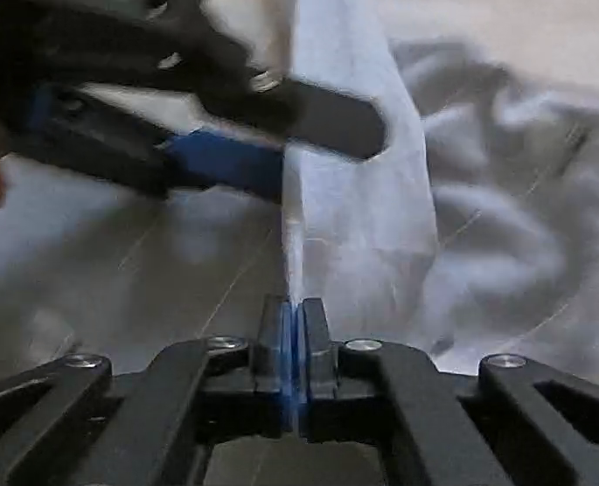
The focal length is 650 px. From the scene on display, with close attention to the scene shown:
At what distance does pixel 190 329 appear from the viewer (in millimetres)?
221

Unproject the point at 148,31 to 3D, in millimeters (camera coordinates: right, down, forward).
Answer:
(-34, -47, 137)

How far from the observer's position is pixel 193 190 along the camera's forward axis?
0.25 metres

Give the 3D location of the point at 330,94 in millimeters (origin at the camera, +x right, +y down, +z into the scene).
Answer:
(8, -40, 173)

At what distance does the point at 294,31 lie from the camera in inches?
10.63

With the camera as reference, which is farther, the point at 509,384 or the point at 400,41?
the point at 400,41

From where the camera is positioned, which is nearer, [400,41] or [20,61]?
[20,61]

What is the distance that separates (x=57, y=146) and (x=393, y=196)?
117 mm

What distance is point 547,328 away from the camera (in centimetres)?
18.4

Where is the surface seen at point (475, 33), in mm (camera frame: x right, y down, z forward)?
(81, -94, 279)

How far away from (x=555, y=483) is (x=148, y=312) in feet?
0.60

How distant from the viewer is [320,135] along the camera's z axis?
17.6 centimetres

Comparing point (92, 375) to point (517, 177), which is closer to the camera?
point (92, 375)

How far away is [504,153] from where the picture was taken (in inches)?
8.81

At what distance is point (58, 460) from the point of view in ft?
0.23

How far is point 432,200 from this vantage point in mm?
216

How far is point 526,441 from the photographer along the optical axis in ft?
0.24

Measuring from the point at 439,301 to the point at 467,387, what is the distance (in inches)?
4.29

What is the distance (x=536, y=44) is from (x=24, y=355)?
251mm

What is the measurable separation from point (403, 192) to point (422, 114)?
0.177 ft

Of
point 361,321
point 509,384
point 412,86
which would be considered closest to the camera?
point 509,384

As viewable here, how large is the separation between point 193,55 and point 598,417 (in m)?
0.12

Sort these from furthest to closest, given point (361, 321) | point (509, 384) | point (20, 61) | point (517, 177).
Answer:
point (517, 177), point (361, 321), point (20, 61), point (509, 384)
